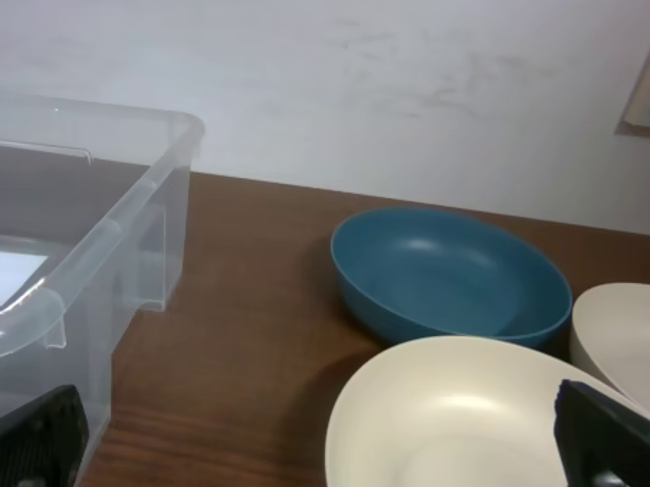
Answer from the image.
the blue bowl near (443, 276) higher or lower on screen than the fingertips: higher
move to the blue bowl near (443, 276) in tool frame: right: 12.4 centimetres; down: 14.2 centimetres; forward: 31.3 centimetres
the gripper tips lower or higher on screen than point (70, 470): higher
